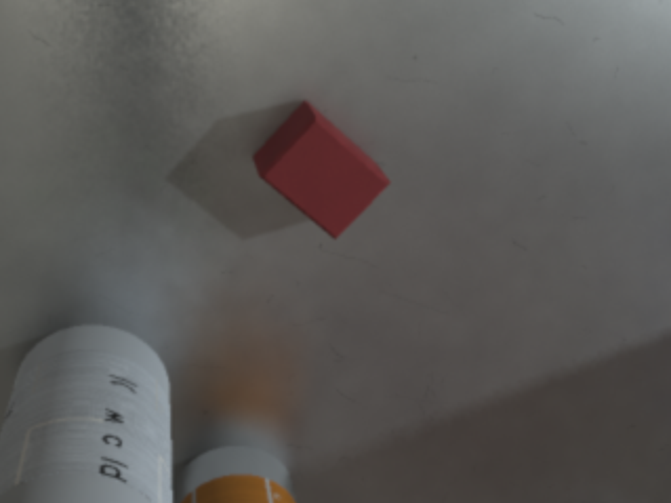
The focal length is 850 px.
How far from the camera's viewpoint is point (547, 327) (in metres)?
0.29

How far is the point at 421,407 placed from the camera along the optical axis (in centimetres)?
29.8

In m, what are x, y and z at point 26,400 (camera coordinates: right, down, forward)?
(-0.087, 0.042, 0.230)

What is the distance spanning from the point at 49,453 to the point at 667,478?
0.23 m

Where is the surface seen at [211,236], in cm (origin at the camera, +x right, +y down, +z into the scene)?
(-3.8, -0.5, 25.7)

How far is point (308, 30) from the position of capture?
9.32 inches

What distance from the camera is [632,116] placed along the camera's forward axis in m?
0.27

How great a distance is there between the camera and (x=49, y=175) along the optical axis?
0.784 ft

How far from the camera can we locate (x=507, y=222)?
274mm

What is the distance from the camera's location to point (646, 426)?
31.9cm

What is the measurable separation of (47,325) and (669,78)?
0.20 metres

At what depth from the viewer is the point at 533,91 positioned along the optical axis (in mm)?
257
